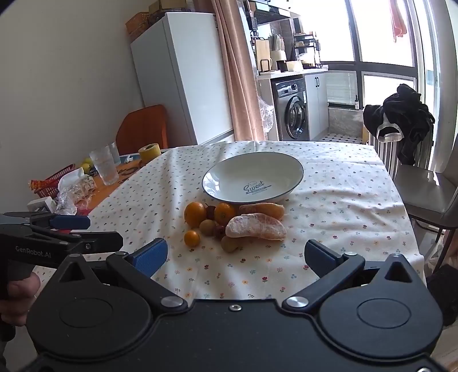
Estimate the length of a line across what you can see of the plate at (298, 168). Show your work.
Actual size ≈ 20.4 cm
Edges: (201, 183), (303, 172)
Size in the image = √((303 - 201)² + (183 - 172)²) = 103 px
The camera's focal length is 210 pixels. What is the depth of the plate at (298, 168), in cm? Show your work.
Distance from the camera = focal length × actual size / size in the image = 210 × 20.4 / 103 = 41.6 cm
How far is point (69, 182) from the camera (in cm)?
56.1
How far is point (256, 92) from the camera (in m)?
1.40
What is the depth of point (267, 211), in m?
0.33
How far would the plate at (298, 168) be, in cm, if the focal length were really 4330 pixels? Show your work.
Distance from the camera = focal length × actual size / size in the image = 4330 × 20.4 / 103 = 857.6 cm
